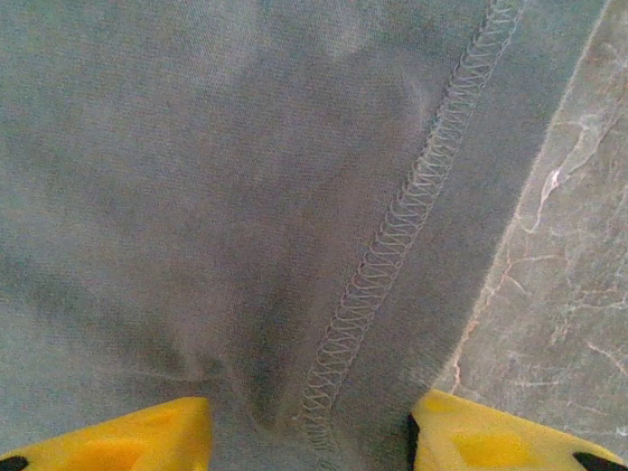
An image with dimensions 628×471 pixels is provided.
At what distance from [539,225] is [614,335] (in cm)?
3.6

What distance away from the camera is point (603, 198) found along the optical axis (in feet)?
0.33

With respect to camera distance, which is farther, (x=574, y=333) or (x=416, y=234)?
(x=574, y=333)

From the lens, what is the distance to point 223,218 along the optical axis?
93 mm

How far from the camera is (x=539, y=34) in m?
0.09

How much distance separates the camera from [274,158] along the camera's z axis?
0.09m

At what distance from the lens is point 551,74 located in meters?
0.09

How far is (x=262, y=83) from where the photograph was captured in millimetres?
88

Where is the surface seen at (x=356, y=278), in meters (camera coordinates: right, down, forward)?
(0.008, 0.008, 0.088)

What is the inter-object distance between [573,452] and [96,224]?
0.09 metres

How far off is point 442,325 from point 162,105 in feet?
0.23

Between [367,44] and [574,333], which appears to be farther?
[574,333]

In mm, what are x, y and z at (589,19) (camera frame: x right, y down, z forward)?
(54, -43, 90)

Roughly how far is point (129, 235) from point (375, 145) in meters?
0.06

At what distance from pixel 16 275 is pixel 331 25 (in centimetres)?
8.4

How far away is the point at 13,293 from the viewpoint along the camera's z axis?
0.300ft

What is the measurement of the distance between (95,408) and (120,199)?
0.05 metres

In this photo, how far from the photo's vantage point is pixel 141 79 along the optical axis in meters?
0.09

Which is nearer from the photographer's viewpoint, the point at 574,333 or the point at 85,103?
the point at 85,103

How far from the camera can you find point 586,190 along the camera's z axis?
0.328ft

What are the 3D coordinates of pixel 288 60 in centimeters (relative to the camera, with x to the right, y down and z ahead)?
(-0.5, -3.4, 8.7)
